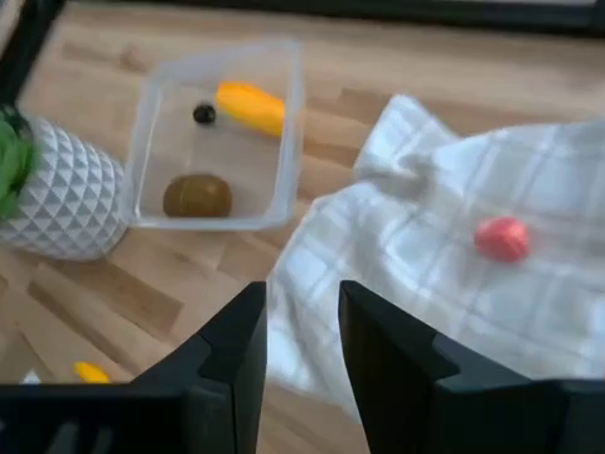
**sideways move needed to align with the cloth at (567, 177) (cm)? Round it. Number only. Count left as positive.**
-18

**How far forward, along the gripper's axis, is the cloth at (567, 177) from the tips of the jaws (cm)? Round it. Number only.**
16

